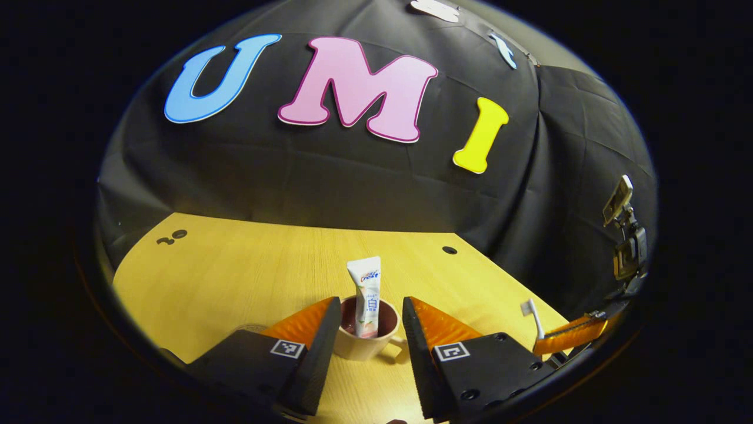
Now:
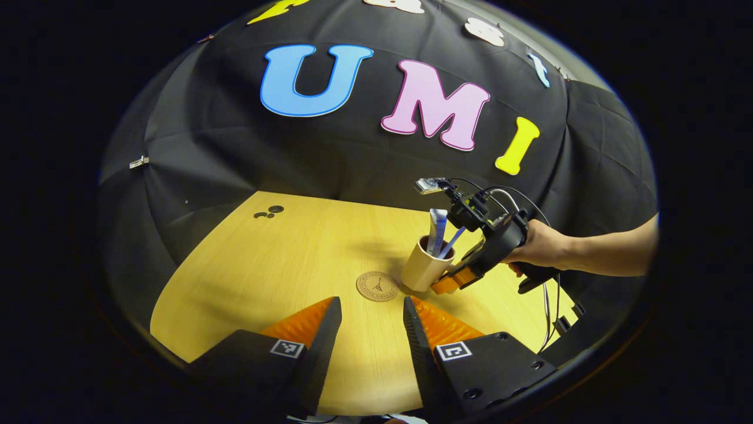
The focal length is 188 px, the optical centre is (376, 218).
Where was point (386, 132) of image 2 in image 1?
[285, 125]
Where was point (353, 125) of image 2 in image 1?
[247, 122]
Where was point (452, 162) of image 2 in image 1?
[390, 161]
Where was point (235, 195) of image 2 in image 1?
[153, 218]
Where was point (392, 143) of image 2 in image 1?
[296, 140]
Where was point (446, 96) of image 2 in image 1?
[372, 72]
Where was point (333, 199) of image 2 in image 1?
[246, 221]
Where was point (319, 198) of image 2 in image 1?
[227, 219]
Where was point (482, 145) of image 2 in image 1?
[432, 135]
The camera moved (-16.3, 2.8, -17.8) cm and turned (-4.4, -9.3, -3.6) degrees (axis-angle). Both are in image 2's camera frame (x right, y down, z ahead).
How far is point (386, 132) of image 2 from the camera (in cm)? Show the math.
In image 1: (285, 125)
Lens distortion: too large to triangulate
Depth by eye ≈ 54.5 cm
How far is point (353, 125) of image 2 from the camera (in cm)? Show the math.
In image 1: (247, 122)
Lens distortion: too large to triangulate
Depth by eye ≈ 51.7 cm
